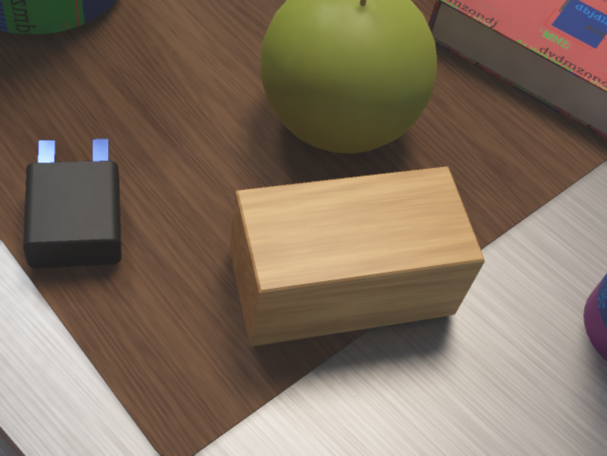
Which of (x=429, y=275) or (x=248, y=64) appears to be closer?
(x=429, y=275)

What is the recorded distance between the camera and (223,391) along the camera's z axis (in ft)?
1.102

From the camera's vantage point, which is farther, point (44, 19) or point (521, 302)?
point (44, 19)

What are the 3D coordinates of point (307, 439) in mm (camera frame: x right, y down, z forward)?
(2, 78, 332)

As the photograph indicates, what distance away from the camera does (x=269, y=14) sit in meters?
0.451

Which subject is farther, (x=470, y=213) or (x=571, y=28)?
(x=571, y=28)

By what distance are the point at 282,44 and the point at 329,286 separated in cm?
10.7

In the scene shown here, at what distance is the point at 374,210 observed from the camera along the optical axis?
337mm

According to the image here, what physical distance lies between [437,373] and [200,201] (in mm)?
123

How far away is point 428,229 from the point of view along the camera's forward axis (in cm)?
33.5

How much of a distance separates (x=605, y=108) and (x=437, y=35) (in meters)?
0.090

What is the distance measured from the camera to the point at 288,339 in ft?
1.147

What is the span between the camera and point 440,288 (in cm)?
34.2

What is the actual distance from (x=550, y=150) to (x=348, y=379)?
0.158m

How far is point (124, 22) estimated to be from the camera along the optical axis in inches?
17.14

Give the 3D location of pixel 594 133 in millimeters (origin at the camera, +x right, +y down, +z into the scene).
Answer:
(141, -46, 433)

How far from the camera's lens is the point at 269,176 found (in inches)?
15.54
